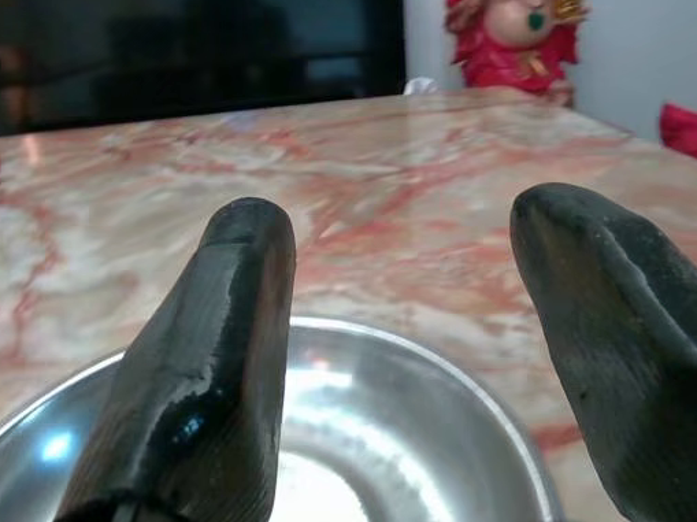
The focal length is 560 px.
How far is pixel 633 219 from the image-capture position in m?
0.08

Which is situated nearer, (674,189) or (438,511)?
(438,511)

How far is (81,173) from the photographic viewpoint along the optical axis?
0.59 m

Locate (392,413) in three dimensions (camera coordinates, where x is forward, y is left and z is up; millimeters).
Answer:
(210, -17, -58)

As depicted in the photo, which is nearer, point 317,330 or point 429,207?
point 317,330

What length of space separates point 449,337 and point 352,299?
0.07m

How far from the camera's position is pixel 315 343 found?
24.7cm

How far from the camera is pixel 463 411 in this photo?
199mm

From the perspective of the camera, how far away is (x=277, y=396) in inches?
2.86

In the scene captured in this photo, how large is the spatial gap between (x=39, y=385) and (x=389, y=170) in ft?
1.12

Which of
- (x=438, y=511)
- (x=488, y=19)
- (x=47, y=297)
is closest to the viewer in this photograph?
(x=438, y=511)

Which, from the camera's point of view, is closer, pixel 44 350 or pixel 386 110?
pixel 44 350

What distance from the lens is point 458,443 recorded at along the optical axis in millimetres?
192

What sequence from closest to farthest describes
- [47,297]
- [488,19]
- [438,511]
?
[438,511]
[47,297]
[488,19]

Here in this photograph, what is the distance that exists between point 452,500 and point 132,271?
0.869 feet

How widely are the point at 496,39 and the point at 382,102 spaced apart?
0.51 m

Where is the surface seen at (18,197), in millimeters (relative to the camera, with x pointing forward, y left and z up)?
(527, 318, 61)

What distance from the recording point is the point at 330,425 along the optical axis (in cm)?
21.0

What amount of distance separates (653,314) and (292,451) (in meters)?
0.17

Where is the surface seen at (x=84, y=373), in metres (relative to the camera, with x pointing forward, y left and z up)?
(0.232, 0.111, -0.047)

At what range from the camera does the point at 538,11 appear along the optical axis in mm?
1154

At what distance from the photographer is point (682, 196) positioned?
16.11 inches

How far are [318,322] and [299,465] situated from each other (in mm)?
69
